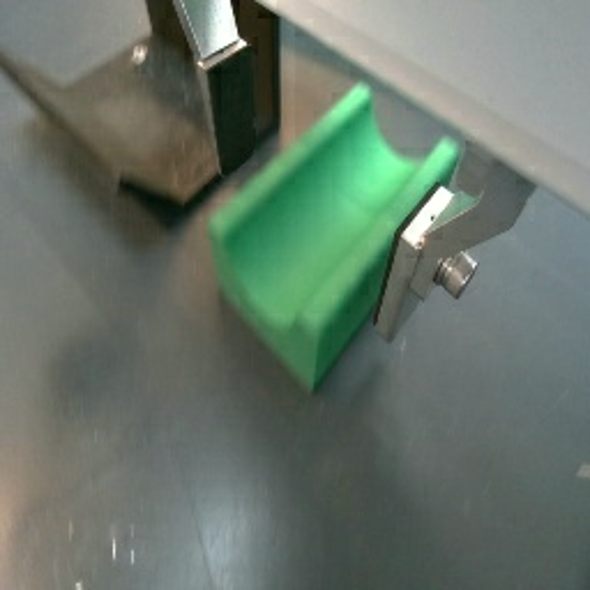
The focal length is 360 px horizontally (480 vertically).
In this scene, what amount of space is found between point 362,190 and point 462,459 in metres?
0.10

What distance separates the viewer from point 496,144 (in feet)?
0.22

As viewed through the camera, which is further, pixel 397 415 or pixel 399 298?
pixel 397 415

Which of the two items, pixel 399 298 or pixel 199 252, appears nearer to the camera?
pixel 399 298

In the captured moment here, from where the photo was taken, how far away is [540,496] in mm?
131

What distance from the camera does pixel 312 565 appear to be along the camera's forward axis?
4.77 inches

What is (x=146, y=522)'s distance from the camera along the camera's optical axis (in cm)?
12.7

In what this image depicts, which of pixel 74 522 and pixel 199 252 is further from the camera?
pixel 199 252

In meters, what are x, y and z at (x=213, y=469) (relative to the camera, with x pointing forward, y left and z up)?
(0.135, 0.028, -0.049)

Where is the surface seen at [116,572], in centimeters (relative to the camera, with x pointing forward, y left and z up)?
(12.0, 5.8, -7.0)

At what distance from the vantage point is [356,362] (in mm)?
154

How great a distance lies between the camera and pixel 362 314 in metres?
0.15

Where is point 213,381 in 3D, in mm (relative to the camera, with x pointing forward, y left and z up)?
(150, 31, -27)

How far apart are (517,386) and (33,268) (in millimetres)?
226

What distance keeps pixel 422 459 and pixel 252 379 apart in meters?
0.07

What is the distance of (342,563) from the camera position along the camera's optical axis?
0.12m

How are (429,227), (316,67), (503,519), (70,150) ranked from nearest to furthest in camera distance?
(429,227) < (503,519) < (70,150) < (316,67)

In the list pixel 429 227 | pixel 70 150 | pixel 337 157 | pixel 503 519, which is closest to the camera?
pixel 429 227

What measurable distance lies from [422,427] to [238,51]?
0.13 metres

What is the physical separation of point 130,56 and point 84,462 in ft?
0.67

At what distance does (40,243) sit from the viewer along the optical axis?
0.18 meters

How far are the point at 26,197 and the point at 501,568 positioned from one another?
254mm

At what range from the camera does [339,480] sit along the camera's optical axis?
13.3cm
